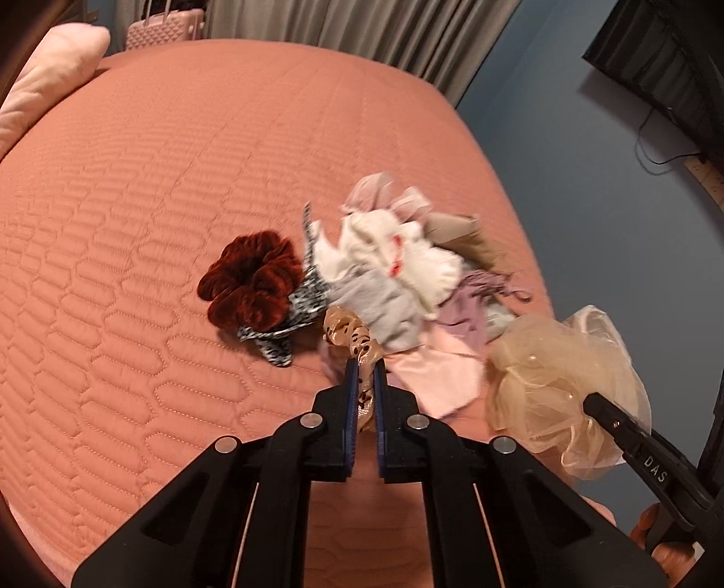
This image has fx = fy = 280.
(1) Judging from the image, how far is the spot at pixel (171, 457) from the spot at pixel (210, 329)?
[A] 6.0 cm
[B] 9.7 cm
[C] 15.6 cm
[D] 25.2 cm
Solution: B
(2) What's the distance between the spot at pixel (551, 394) and the spot at pixel (377, 359)?
[A] 30.6 cm
[B] 16.4 cm
Solution: B
(3) distance from camera to the spot at pixel (551, 394)?
[A] 35.1 cm
[B] 68.0 cm
[C] 18.1 cm
Solution: C
(4) Is the spot at pixel (399, 164) less than 21 cm from the camera?
[A] No
[B] Yes
Solution: A
(5) what's the gap in depth from the spot at pixel (171, 457) to the spot at pixel (210, 329)
[A] 9.8 cm
[B] 5.4 cm
Solution: B
